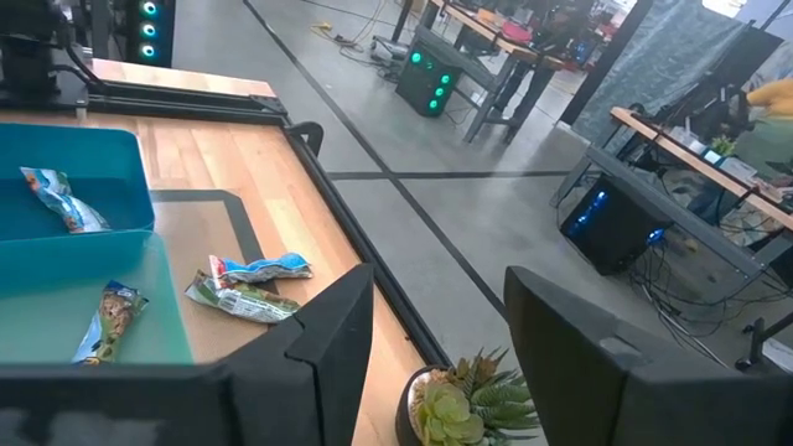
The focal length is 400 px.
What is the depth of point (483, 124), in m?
4.189
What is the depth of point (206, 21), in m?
3.548
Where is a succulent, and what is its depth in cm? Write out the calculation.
Position in the image: (452, 428)
Edges: (418, 414), (473, 414)
Apparent size = 473 - 418 = 55 px
Real size ≈ 5.2 cm
Depth = focal length * real size / apparent size = 400 * 5.2 / 55 = 37.8 cm
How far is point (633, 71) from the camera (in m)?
4.196
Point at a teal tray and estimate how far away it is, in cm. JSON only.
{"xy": [58, 270], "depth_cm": 37.2}
